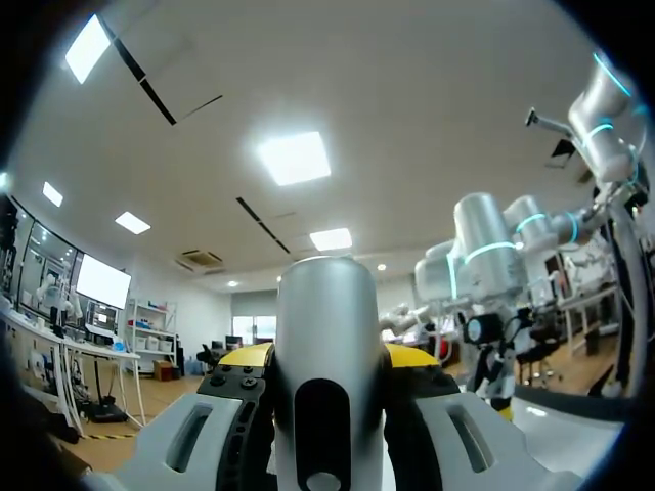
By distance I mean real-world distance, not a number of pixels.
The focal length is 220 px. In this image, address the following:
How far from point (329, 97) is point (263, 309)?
5.020 meters

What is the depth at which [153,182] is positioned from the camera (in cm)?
181.5

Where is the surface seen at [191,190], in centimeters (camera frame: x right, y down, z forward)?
(-168.4, -75.0, 212.2)

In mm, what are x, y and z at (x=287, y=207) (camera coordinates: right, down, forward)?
(-590, -598, 2719)

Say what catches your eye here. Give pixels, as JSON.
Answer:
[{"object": "silver probe", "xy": [324, 326]}]

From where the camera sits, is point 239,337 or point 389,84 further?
point 239,337

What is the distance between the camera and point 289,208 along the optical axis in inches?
107.89

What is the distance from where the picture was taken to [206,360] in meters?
3.627

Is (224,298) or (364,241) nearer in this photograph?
(364,241)

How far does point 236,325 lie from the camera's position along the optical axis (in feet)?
17.029

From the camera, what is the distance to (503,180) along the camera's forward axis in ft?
7.322

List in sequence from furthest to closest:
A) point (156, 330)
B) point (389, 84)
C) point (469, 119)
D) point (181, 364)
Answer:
point (181, 364) > point (156, 330) > point (469, 119) > point (389, 84)

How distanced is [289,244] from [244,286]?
229.7cm

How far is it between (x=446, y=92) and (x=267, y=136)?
1640 mm

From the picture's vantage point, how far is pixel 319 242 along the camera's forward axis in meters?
3.646

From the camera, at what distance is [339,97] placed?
55.28 inches

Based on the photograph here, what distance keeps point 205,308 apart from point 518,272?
19.535 ft

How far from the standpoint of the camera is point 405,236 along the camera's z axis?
12.118ft
